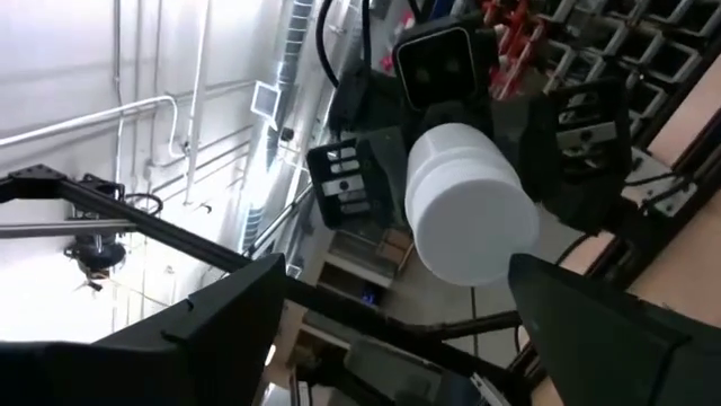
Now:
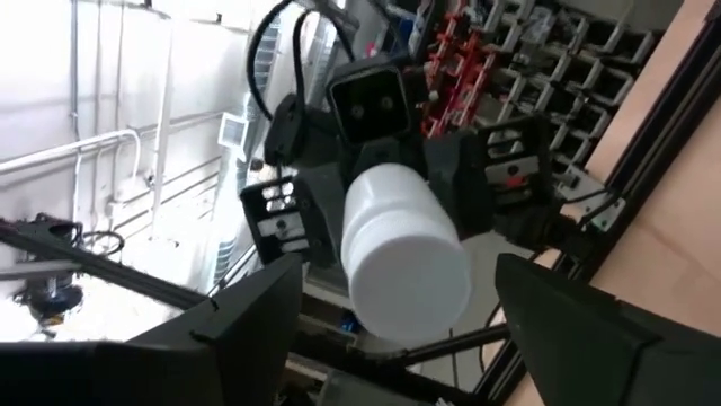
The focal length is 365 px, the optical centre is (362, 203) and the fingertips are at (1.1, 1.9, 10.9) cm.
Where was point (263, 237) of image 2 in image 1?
[326, 197]
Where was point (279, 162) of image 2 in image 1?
[342, 127]
